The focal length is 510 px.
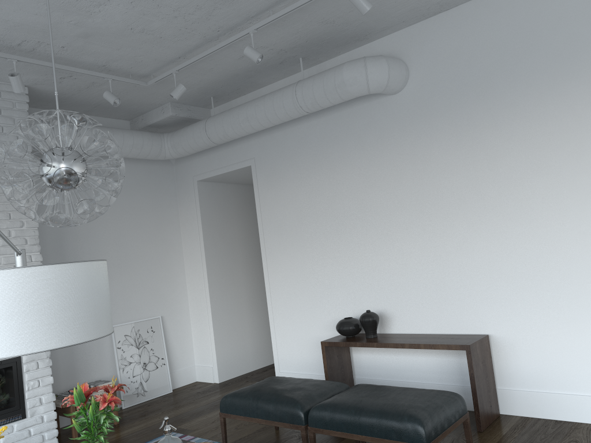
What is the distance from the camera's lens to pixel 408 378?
447 centimetres

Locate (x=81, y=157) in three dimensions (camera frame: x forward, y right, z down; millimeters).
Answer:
(2407, -1008, -300)

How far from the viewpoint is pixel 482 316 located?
13.2 ft

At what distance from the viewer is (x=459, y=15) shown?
4.08 m

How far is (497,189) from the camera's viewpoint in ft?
12.9

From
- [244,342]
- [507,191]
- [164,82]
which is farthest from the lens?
[244,342]

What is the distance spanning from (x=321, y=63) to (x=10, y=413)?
4.11m

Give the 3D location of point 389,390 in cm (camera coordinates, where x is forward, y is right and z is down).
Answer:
(330, 60, 109)

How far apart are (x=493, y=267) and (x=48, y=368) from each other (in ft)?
12.5

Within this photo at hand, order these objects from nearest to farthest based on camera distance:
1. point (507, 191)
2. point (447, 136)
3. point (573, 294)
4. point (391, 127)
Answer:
point (573, 294)
point (507, 191)
point (447, 136)
point (391, 127)

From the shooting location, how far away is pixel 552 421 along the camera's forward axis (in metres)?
3.68

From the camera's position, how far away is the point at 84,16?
354cm

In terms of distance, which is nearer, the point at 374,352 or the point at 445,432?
the point at 445,432

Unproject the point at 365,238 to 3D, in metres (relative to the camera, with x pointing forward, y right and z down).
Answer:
(4.71, 0.64, 0.16)

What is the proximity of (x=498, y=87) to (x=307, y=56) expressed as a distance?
1745mm

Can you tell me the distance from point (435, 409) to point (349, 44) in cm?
316

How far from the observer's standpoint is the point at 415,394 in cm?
315

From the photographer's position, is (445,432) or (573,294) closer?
(445,432)

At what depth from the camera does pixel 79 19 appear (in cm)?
358

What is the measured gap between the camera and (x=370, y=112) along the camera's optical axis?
4.63 m

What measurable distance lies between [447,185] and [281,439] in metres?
2.41

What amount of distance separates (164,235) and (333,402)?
3679 mm

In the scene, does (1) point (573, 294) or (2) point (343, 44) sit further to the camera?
(2) point (343, 44)
